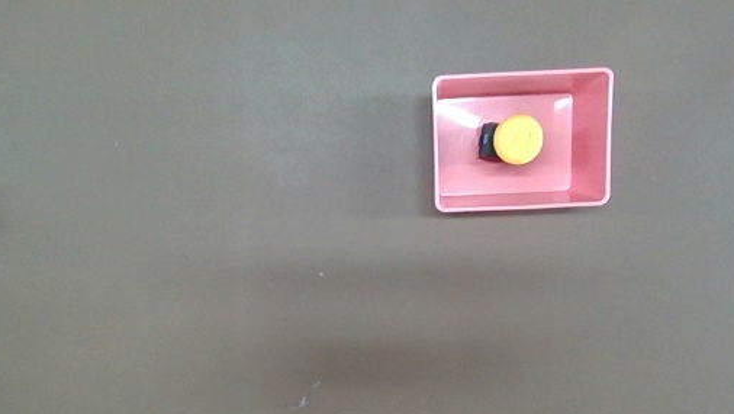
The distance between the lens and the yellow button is 445 mm.
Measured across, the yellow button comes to 40 mm.
